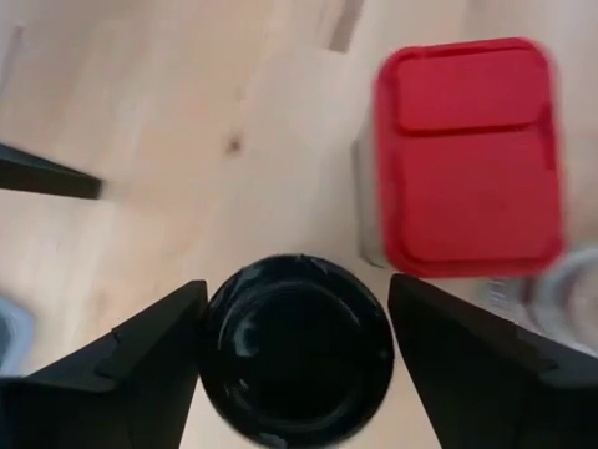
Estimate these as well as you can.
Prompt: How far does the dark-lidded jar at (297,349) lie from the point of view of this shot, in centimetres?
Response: 9.0

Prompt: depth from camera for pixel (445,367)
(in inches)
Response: 3.2

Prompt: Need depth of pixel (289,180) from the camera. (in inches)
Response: 7.8

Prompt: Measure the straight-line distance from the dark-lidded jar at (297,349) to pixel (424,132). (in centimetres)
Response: 6.7

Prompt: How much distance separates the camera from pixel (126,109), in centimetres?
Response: 20.4

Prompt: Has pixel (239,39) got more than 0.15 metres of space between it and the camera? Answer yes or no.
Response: Yes

